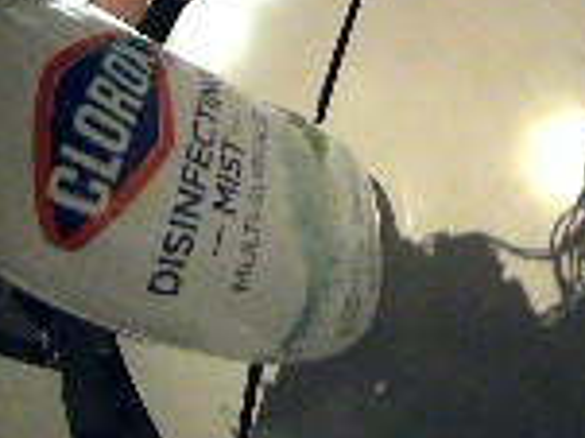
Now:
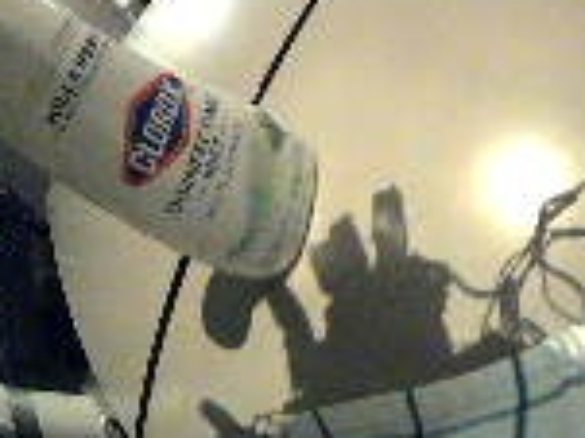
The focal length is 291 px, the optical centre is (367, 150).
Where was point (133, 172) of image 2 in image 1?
moved
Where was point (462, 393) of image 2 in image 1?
out of view
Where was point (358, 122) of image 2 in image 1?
[460, 176]
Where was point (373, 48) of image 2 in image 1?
[454, 64]
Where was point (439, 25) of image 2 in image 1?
[538, 21]
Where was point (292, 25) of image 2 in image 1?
[330, 45]
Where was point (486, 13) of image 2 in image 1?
out of view
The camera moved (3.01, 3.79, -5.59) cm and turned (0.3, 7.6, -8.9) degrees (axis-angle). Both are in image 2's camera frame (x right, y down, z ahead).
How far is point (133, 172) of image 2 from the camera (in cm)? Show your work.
In image 1: it moved, so can't triangulate
Depth by eye ~ 9.3 cm
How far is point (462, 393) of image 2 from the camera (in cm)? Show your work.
In image 1: out of view, so can't triangulate
Depth by eye ~ 10.0 cm
